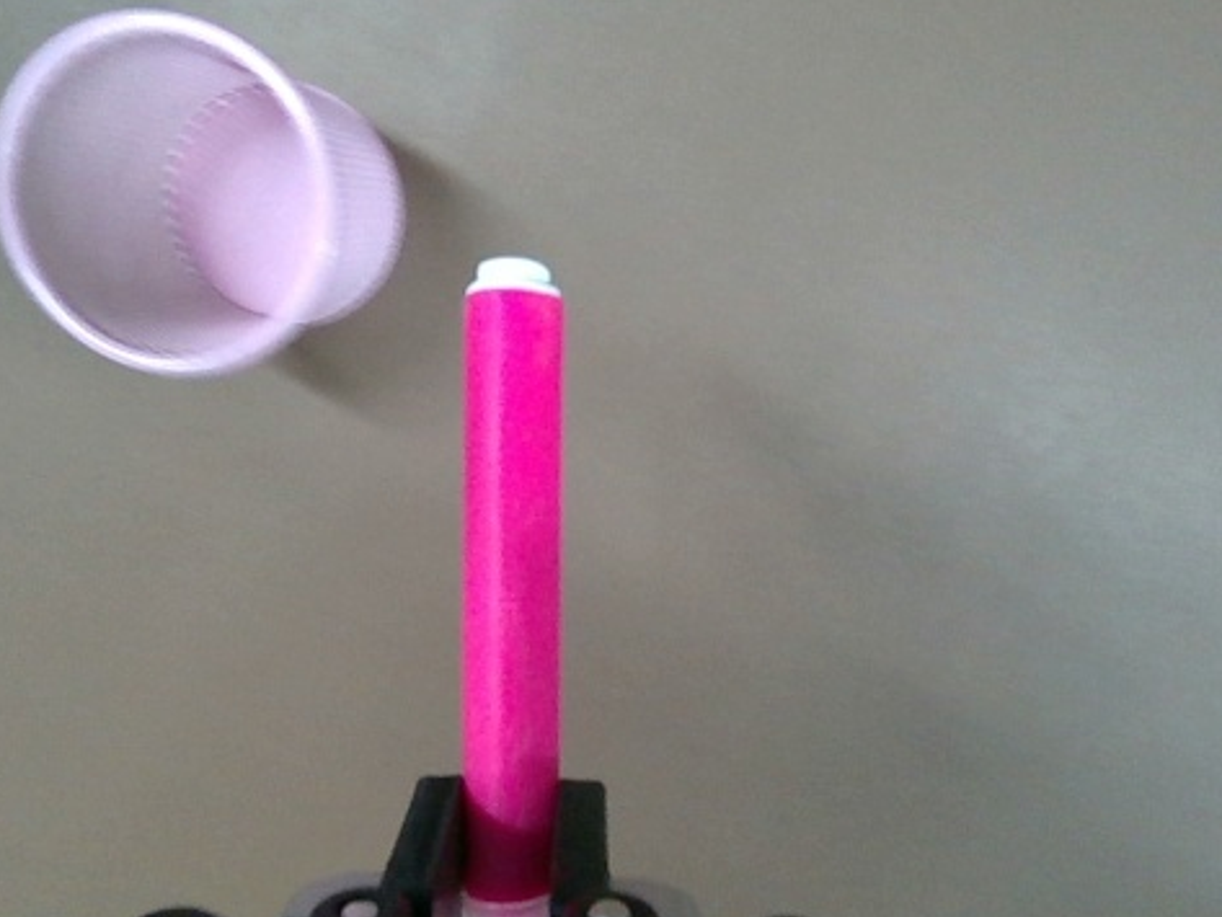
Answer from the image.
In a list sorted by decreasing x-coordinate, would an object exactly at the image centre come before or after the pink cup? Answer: before
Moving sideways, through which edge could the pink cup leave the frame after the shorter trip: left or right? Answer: left
